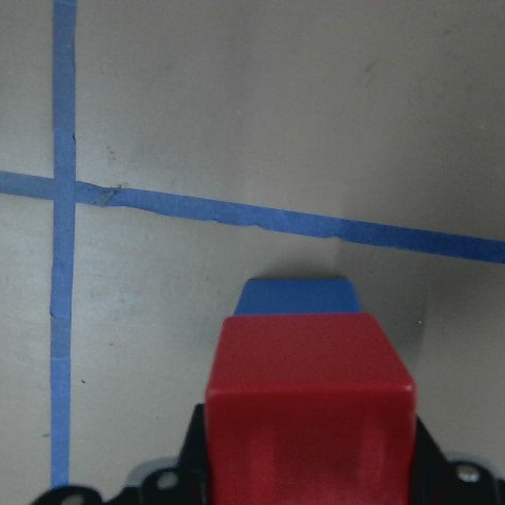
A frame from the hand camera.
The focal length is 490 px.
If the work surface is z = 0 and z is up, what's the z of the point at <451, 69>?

0.0 centimeters

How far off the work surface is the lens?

20.9 centimeters

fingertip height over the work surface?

7.0 centimeters

